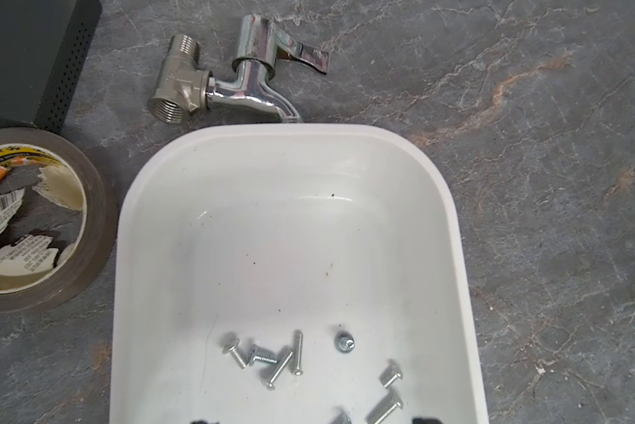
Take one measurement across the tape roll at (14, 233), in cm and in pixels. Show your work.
Real size ≈ 9.8 cm
Edge pixels: (14, 127), (14, 311)
Size in the image = 311 - 127 = 184 px
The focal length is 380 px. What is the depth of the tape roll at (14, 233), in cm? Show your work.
Distance from the camera = focal length · real size / size in the image = 380 · 9.8 / 184 = 20.2 cm
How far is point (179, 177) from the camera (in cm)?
19.3
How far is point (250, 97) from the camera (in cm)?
24.1
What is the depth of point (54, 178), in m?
0.223
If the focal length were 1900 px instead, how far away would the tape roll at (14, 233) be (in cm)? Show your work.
Distance from the camera = focal length · real size / size in the image = 1900 · 9.8 / 184 = 101.2 cm
